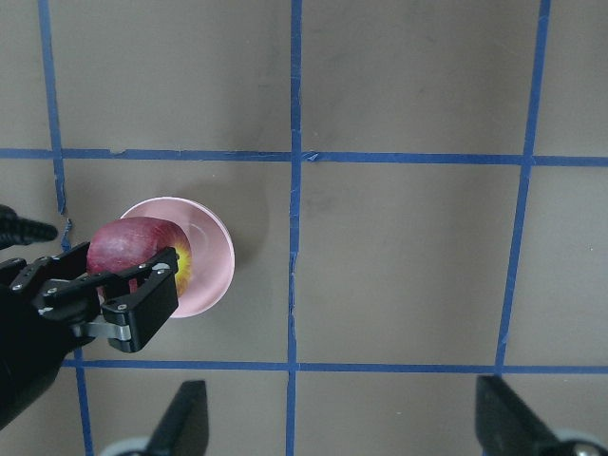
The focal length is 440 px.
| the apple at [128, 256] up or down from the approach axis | up |
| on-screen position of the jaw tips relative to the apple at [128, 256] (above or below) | below |
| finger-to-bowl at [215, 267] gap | 0.310 m |
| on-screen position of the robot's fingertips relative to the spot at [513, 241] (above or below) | below |
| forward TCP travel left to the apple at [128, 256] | 0.162 m |
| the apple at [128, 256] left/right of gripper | left |
